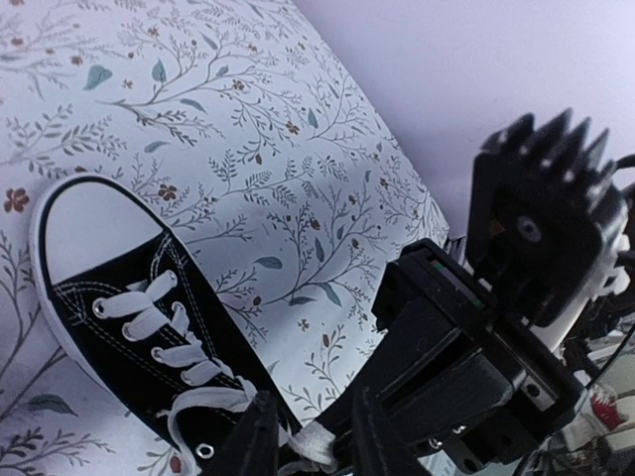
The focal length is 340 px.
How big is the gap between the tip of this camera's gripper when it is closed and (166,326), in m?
0.083

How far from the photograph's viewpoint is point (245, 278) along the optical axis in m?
0.238

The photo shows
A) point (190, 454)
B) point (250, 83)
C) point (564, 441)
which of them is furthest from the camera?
point (564, 441)

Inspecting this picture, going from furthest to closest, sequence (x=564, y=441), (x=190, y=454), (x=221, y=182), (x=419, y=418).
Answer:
1. (x=564, y=441)
2. (x=221, y=182)
3. (x=190, y=454)
4. (x=419, y=418)

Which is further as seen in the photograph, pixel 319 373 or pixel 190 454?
pixel 319 373

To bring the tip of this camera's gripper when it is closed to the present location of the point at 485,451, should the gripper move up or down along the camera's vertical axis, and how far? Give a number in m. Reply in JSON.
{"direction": "down", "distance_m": 0.041}

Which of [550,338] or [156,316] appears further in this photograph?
[156,316]

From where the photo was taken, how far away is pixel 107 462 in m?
0.124

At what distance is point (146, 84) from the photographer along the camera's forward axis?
23.8cm

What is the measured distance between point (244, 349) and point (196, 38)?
312 mm

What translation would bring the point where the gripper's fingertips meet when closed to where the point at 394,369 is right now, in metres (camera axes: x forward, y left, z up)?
(0.009, -0.026, 0.008)

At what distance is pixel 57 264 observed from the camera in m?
0.122

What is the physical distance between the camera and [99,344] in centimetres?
12.5

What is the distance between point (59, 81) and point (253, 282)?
0.694 feet

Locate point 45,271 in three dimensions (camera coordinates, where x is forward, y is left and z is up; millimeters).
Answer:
(120, 123, -17)

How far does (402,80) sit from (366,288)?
1.311 feet

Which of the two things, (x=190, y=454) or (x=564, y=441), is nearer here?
(x=190, y=454)

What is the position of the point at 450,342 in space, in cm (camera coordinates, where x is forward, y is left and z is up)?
(10.5, -4.6, -3.7)

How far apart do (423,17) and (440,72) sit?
0.341ft

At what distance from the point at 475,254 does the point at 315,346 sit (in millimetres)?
194

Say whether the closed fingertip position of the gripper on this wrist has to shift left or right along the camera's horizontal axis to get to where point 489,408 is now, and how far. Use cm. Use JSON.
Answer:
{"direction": "right", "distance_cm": 5.5}

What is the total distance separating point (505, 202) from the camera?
66 millimetres

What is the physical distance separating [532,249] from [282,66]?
1.342ft

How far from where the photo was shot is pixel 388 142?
53.3cm

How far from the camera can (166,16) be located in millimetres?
285

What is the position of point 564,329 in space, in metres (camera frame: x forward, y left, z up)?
(0.099, -0.093, -0.036)

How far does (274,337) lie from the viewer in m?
0.234
